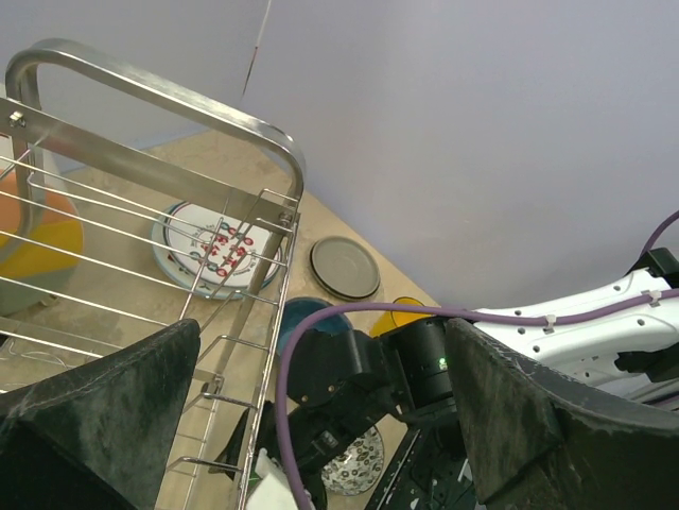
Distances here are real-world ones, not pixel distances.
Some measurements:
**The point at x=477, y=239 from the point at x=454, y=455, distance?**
The distance is about 15.4in.

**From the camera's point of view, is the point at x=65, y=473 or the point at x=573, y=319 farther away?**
The point at x=573, y=319, by depth.

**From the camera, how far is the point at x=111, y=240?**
25.4in, roughly.

